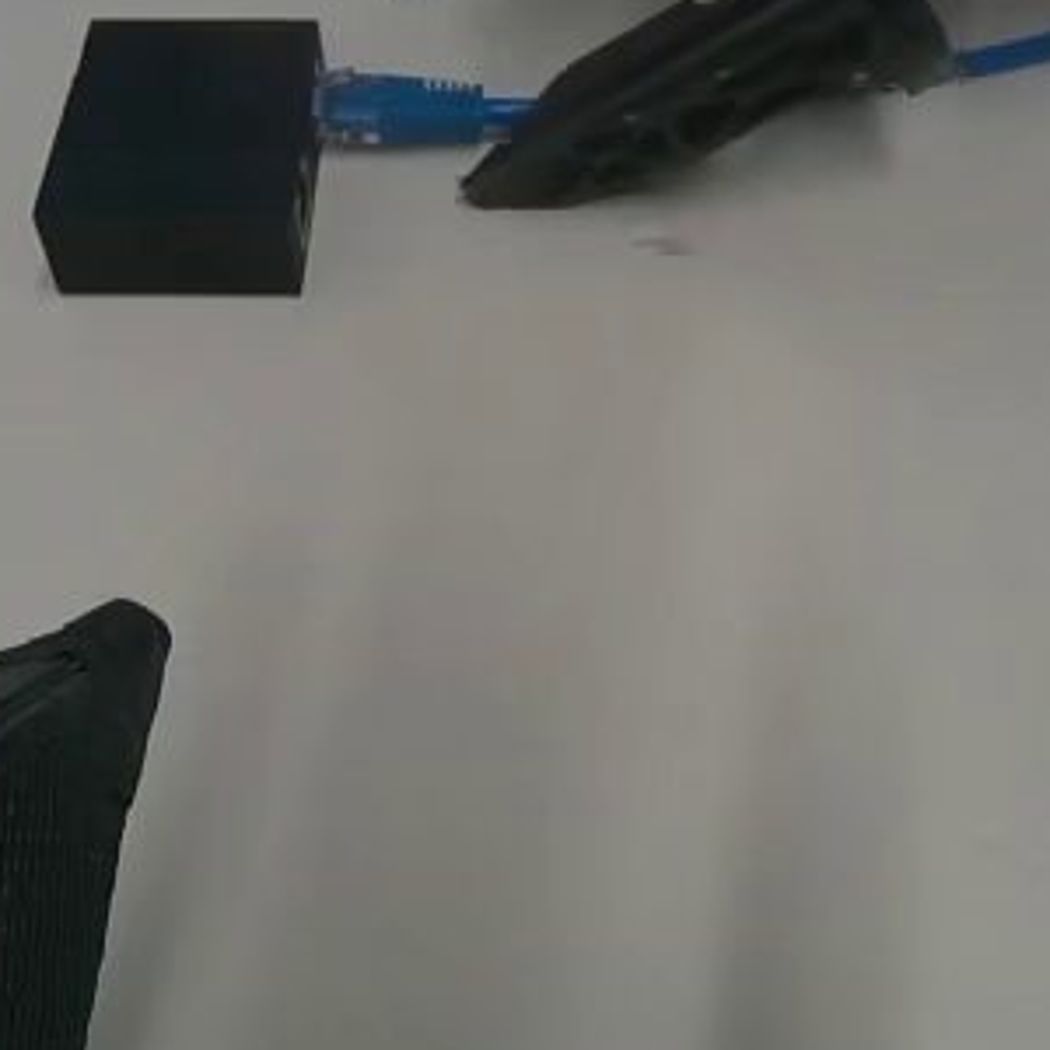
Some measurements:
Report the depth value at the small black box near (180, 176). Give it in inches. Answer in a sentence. In camera coordinates, the small black box near (180, 176) has a depth of 9.2in.
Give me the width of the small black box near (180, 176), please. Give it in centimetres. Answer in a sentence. The span of the small black box near (180, 176) from edge to edge is 4.6cm.
